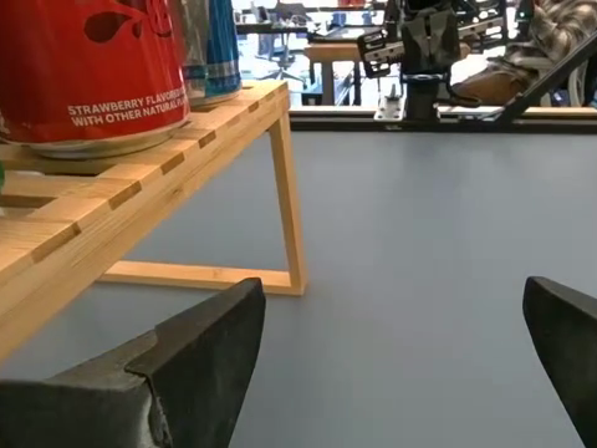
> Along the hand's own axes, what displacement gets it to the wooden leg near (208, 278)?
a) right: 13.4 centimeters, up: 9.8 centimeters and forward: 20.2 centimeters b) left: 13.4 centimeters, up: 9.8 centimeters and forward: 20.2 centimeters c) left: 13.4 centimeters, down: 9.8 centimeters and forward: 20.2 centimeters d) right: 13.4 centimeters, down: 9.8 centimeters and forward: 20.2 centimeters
c)
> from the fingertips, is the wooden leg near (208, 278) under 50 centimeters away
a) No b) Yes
b)
